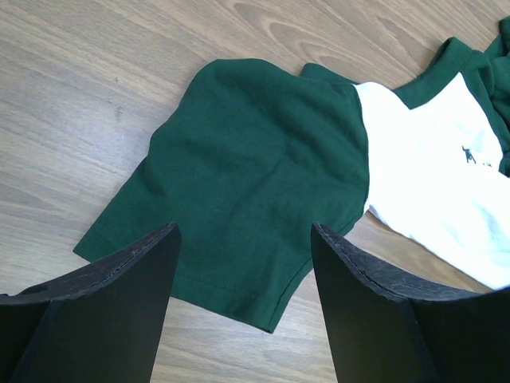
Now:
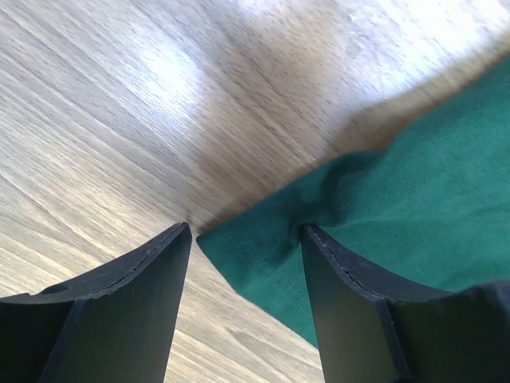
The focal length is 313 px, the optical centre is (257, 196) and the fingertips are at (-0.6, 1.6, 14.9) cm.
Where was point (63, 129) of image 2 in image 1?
out of view
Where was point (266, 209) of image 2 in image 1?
[116, 210]
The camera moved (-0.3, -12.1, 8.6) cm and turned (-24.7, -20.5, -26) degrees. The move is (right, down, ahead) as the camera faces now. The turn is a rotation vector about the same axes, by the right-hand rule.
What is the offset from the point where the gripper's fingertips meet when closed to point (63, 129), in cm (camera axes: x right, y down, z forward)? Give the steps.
Same point in image 1: out of view, so can't triangulate
Estimated depth ≈ 13.6 cm
Right of the camera = (x - centre x) × depth / focal length = (63 - 257) × 13.6 / 313 = -8.4 cm
Down from the camera = (y - centre y) × depth / focal length = (129 - 196) × 13.6 / 313 = -2.9 cm
Offset = (right, down, depth) - fingertips = (-8.4, -2.9, 13.6) - (-0.6, 1.6, 14.9) = (-7.8, -4.5, -1.3) cm
Between the fingers? no
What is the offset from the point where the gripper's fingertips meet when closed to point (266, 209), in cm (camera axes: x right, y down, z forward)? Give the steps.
Same point in image 1: (116, 210)
Lens distortion: small
With the camera's turn undone = (116, 210) rotated by (24.7, 20.5, 26) degrees = (266, 35)
Shift in y = 35 - 209 = -174 px
Pixels from centre = 35 - 196 = -161 px
Depth = (focal length × move down - pixels from centre × move ahead) / shift = (313 × (-12.1) - (-161) × 8.6) / (-174) = (-3787.3 - (-1384.6)) / (-174) = -2402.7 / (-174) = 13.8 cm
Right of the camera = (x - centre x) × depth / focal length = (266 - 257) × 13.8 / 313 = 0.4 cm
Down from the camera = (y - centre y) × depth / focal length = (209 - 196) × 13.8 / 313 = 0.6 cm
Offset = (right, down, depth) - fingertips = (0.4, 0.6, 13.8) - (-0.6, 1.6, 14.9) = (1.0, -1.0, -1.1) cm
Between the fingers? maybe
